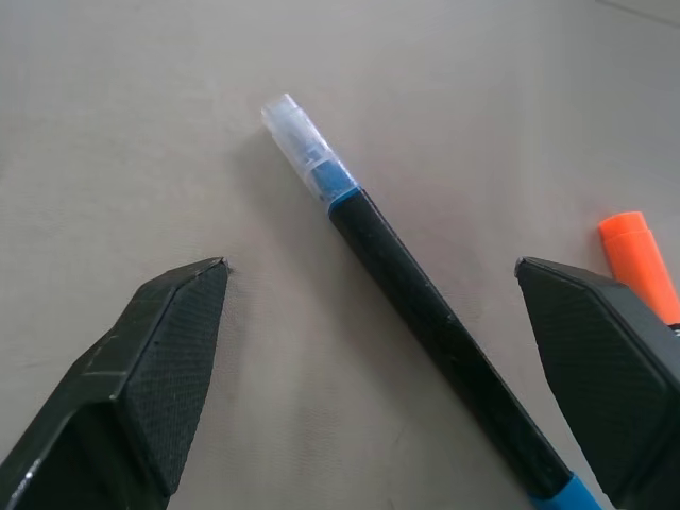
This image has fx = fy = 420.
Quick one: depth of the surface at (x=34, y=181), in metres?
0.098 m
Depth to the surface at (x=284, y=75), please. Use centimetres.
11.7 cm
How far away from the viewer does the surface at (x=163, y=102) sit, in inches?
4.3 in
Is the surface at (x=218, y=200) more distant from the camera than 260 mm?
No
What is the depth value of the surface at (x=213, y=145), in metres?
0.109 m
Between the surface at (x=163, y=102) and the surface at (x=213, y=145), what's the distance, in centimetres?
1.8 cm
